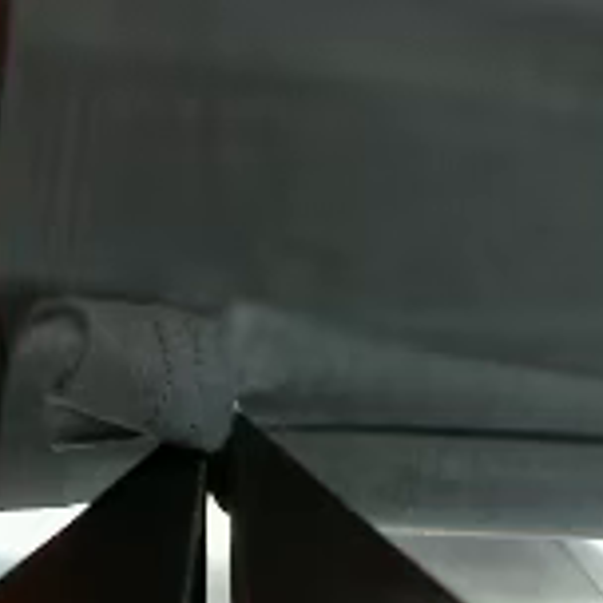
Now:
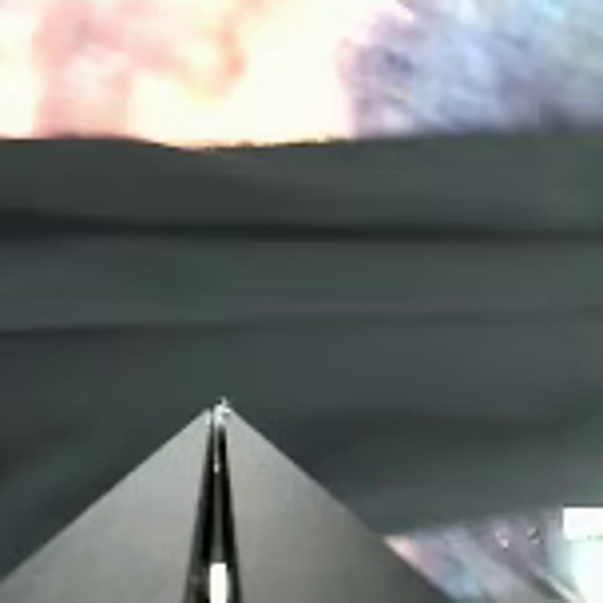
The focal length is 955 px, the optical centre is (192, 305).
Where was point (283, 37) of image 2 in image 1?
out of view
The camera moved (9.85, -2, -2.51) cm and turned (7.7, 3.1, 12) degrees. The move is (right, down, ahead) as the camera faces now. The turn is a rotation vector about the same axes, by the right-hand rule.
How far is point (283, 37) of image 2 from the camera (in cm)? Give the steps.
Match in image 1: out of view, so can't triangulate
Depth: about 29.9 cm
